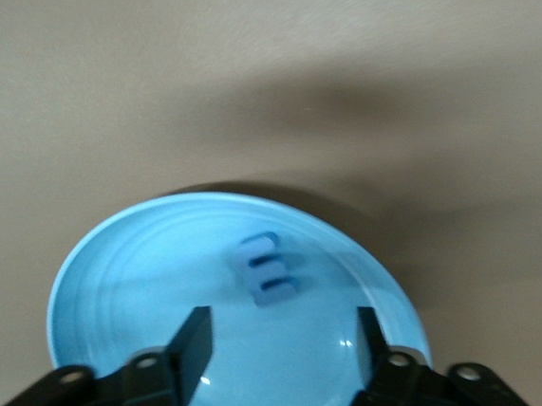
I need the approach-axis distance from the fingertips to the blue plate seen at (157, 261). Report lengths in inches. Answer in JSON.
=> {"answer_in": 1.2}
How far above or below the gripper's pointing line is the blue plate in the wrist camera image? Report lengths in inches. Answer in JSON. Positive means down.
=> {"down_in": -0.8}
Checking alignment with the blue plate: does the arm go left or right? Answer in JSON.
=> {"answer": "left"}
